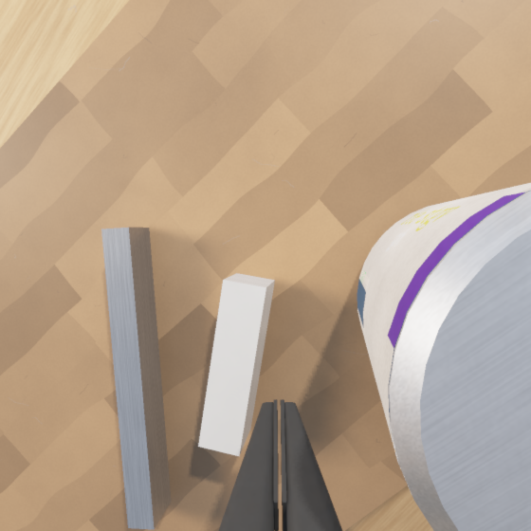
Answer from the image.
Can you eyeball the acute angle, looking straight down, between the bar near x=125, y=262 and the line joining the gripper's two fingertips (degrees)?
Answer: 87
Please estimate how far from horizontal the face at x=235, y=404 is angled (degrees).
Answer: 0
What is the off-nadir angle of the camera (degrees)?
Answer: 10
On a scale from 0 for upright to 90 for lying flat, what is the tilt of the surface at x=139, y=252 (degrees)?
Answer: 0
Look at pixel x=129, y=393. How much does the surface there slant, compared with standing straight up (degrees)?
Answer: 90
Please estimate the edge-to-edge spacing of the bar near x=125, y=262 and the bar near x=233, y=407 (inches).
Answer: 1
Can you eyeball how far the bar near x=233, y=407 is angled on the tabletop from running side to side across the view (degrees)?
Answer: 81
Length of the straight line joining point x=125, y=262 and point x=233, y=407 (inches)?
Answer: 3
